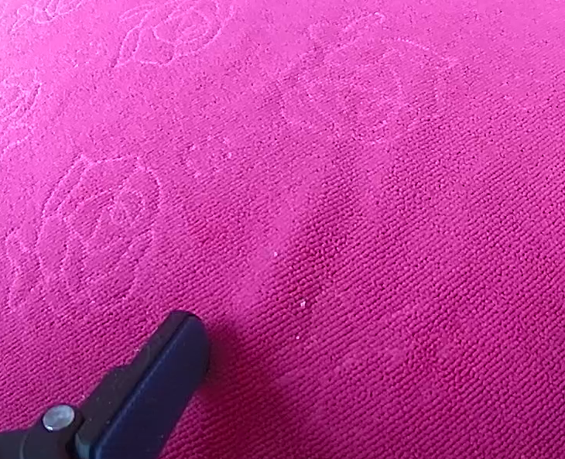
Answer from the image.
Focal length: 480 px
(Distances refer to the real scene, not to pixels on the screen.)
Report the point-to-point distance between the spot at pixel [379, 408] and the spot at pixel [433, 42]. Reply in plain English.
Somewhere around 14 cm.
In this photo, does the spot at pixel [275, 394] lie less than 30 cm from the point the shot was taken from? Return a boolean.
true
Give me the depth of the spot at pixel [502, 450]. Reply in plain English.
It's roughly 10 cm from the lens.
